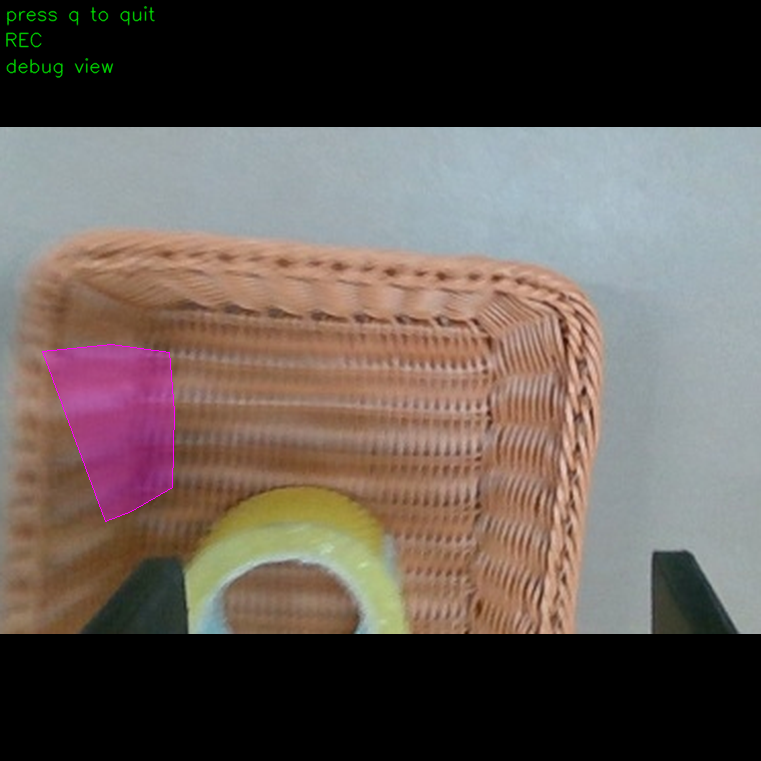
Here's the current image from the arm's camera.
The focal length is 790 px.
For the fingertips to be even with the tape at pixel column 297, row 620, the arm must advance 22.1cm.
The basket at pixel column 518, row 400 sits 22.3cm from the gripper's fingertips.
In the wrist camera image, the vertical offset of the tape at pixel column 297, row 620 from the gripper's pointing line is 13.9cm down.
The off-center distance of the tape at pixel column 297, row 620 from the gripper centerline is 7.5cm to the left.
